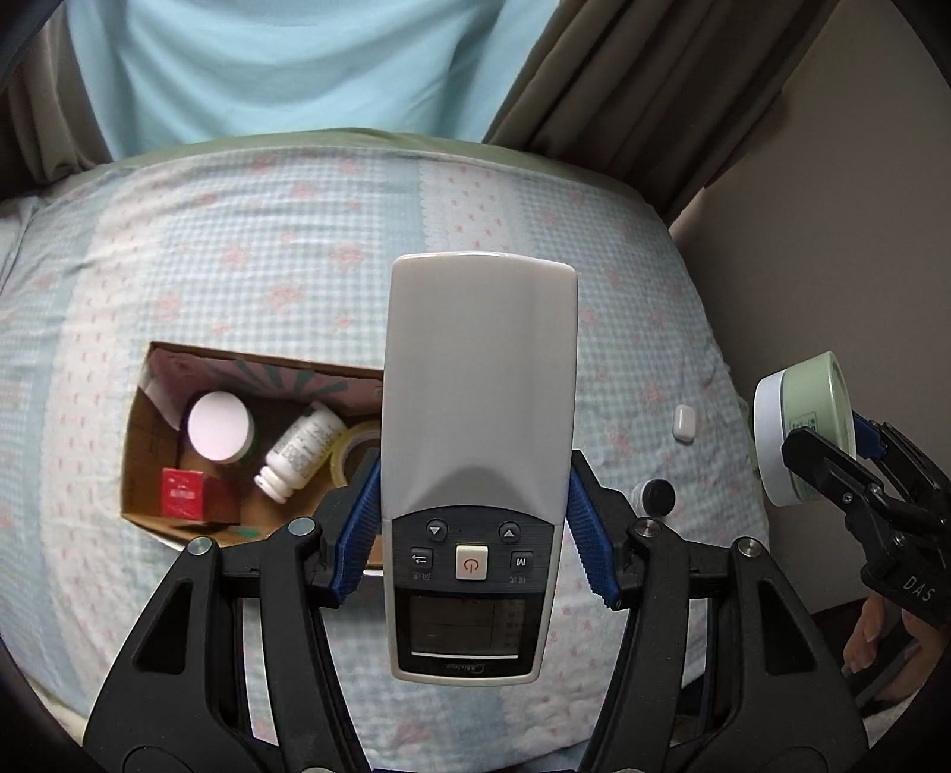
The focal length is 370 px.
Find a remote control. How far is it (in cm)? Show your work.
Position in the image: (478, 380)
Edges: (381, 464), (568, 473)
Apparent size = sqrt((568 - 381)^2 + (473 - 464)^2) = 187 px
Physical size ≈ 5.6 cm
Depth = focal length * physical size / apparent size = 370 * 5.6 / 187 = 11.1 cm
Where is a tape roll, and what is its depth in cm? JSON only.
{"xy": [345, 449], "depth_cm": 33.5}
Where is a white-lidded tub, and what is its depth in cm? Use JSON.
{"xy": [216, 426], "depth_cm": 28.3}
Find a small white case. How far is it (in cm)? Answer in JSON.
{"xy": [683, 423], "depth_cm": 51.0}
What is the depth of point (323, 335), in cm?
41.3
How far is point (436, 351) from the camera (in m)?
0.105
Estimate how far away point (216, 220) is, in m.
0.426
